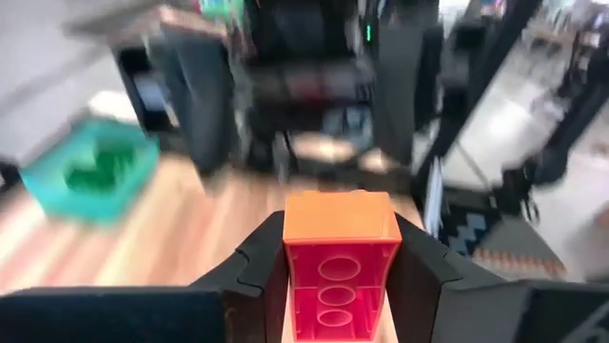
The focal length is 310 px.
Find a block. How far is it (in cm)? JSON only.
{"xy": [341, 230], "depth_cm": 8.3}
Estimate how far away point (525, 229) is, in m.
2.215
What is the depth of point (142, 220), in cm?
49.8
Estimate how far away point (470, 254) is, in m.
0.798
